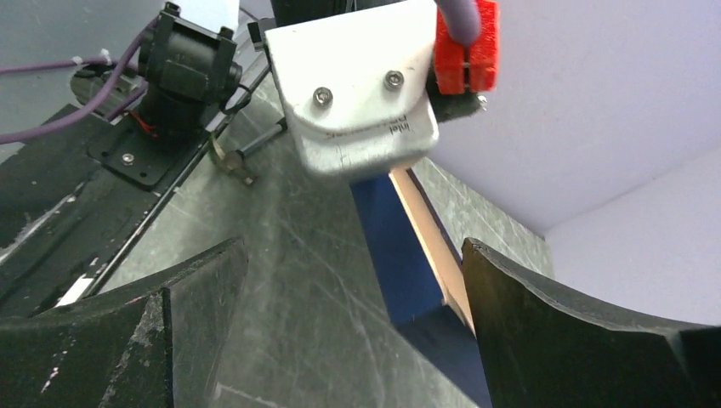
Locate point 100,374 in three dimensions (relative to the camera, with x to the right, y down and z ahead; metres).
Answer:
(-0.051, 0.033, 0.070)

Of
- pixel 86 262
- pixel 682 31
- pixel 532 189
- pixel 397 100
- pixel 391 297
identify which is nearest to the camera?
pixel 397 100

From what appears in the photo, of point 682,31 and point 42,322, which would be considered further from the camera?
point 682,31

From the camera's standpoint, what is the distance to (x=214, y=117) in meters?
0.484

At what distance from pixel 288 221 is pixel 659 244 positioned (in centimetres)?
63.8

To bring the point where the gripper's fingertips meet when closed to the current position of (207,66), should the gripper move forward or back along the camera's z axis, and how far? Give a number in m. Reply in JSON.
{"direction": "forward", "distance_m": 0.195}

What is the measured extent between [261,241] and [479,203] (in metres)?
0.491

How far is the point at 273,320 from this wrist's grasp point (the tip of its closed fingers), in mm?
286

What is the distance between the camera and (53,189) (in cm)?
33.5

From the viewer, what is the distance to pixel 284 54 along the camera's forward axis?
0.334 ft

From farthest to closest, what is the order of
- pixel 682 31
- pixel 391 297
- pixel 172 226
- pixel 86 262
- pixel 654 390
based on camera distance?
pixel 682 31
pixel 172 226
pixel 86 262
pixel 391 297
pixel 654 390

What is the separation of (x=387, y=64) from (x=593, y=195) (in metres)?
0.826

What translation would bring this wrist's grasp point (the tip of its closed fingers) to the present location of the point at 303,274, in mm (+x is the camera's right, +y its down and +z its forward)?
(-71, 69, 297)

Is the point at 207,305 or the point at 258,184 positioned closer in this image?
the point at 207,305

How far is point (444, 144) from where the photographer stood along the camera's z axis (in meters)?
0.746

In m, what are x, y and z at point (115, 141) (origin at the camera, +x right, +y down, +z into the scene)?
(-0.266, -0.064, 0.385)

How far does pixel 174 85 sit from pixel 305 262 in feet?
0.785

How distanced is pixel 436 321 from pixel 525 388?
0.104 feet

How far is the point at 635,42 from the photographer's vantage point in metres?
0.548

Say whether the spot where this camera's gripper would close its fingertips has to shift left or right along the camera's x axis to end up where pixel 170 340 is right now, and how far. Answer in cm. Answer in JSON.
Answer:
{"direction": "left", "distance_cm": 4.5}

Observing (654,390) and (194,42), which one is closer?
(654,390)

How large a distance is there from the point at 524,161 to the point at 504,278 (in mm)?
703

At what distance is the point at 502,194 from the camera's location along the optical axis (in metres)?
0.813

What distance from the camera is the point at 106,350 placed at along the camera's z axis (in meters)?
0.072

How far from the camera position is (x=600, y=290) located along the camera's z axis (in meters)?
0.662

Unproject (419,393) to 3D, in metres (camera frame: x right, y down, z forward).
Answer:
(0.065, 0.236, 0.453)

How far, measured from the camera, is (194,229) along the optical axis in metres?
0.397
